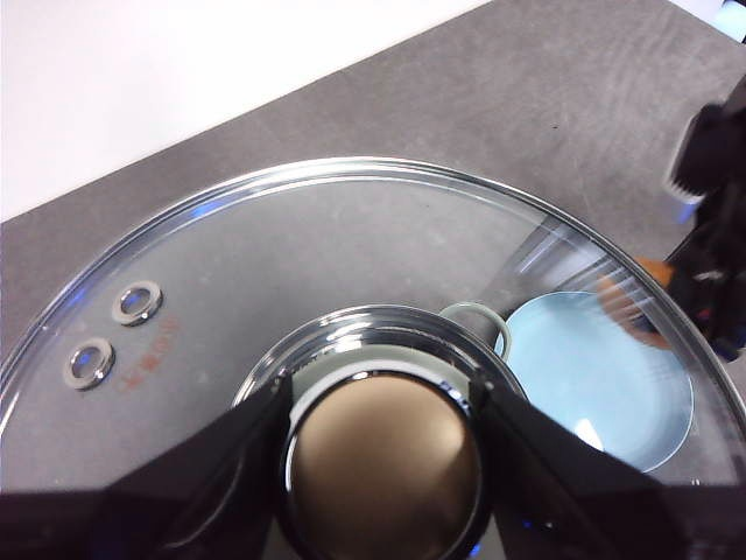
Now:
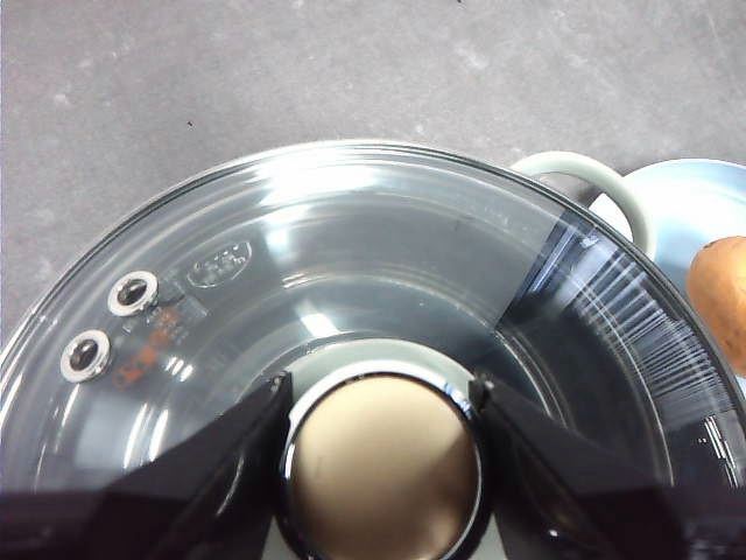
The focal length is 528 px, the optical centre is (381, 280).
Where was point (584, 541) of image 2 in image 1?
on the gripper
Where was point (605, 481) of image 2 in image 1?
on the gripper
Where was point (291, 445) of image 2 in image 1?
moved
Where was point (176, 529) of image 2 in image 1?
on the gripper
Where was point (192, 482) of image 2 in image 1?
on the gripper
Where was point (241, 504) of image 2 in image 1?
on the gripper
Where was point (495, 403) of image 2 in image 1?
on the gripper
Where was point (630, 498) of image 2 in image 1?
on the gripper
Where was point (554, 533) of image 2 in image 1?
on the gripper
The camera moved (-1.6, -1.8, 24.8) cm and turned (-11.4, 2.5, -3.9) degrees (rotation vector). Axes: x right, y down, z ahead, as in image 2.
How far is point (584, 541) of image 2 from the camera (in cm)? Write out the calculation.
Match in image 1: it moves with the camera, so can't triangulate
Depth by eye ≈ 7.3 cm
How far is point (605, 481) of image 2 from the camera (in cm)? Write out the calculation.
Match in image 1: it moves with the camera, so can't triangulate
Depth by eye ≈ 7.9 cm
